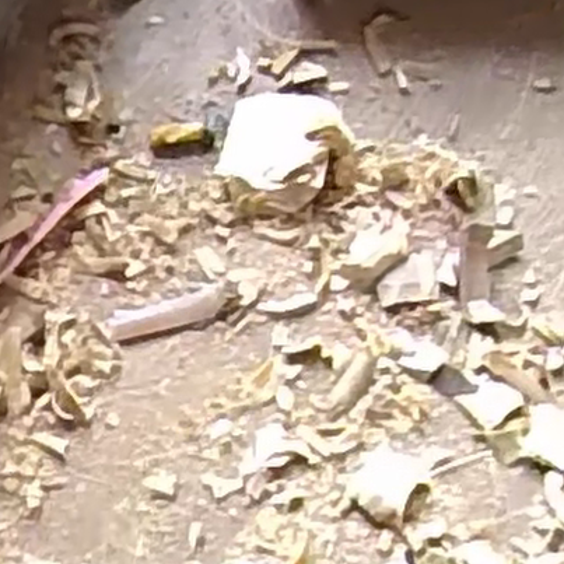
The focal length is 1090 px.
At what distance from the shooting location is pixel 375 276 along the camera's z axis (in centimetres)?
46.6

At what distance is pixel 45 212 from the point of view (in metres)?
0.472

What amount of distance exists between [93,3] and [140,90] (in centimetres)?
5.3

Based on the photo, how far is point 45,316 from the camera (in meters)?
0.459

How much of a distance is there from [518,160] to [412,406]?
0.124 meters

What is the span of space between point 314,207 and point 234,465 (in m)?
0.116

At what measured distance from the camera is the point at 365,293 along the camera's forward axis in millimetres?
466

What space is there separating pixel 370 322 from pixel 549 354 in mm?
74

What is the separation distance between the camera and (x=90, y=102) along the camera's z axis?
19.05 inches

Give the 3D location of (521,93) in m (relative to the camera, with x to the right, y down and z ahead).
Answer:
(0.109, -0.086, 0.502)

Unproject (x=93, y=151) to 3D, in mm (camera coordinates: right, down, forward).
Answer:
(-85, -58, 484)

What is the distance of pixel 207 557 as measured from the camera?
16.91 inches

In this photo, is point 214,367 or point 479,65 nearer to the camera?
point 214,367

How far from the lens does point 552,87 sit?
50.5 centimetres

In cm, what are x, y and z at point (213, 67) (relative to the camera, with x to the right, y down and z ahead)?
(-3.2, -9.9, 50.4)

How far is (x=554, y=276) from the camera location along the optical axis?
0.471m

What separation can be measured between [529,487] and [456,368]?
0.054 m

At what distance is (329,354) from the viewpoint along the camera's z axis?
457 mm

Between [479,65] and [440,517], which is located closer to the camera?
[440,517]

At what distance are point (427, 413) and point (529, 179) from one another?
0.381 feet
